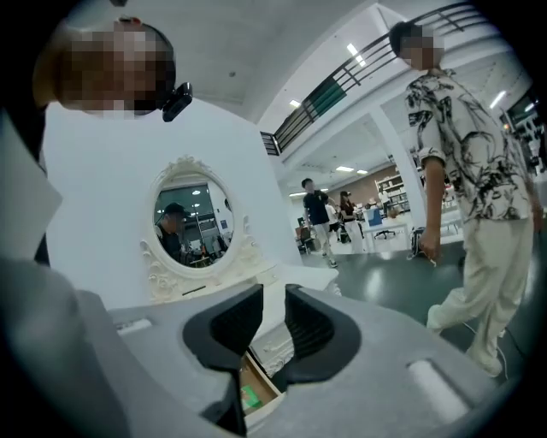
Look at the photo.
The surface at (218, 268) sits 649 mm from the camera.
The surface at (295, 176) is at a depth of 4176 mm.
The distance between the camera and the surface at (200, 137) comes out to 730 mm.
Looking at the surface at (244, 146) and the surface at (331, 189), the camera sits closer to the surface at (244, 146).
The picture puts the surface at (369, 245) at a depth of 2653 mm.
